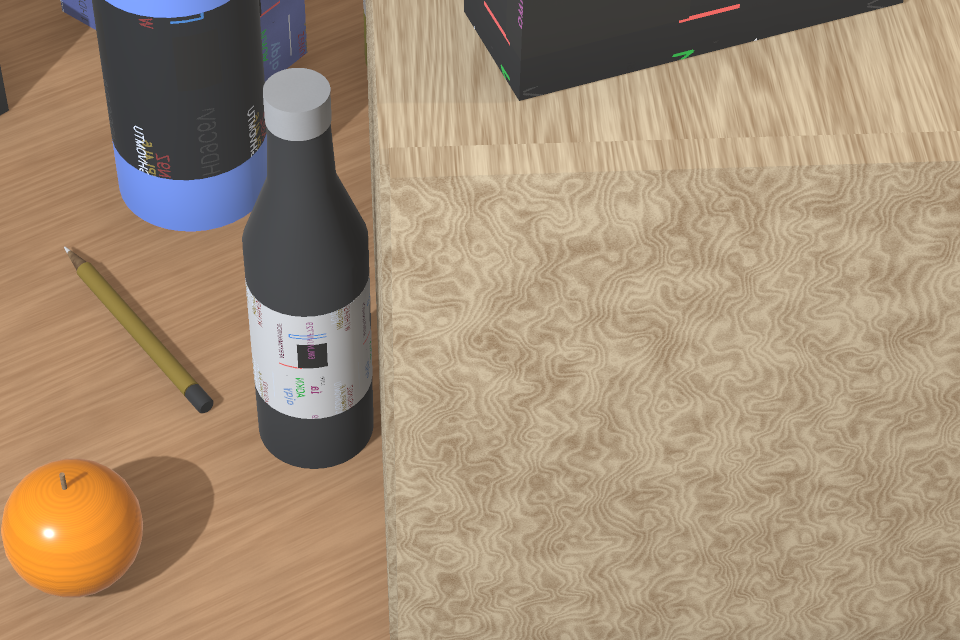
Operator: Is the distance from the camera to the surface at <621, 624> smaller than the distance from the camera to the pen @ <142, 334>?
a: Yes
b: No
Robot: a
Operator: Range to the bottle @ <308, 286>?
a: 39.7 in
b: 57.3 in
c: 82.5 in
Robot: a
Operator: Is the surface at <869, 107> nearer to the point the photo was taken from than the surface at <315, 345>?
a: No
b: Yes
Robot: b
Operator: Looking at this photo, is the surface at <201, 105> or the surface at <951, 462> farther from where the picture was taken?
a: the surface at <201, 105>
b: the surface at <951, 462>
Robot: a
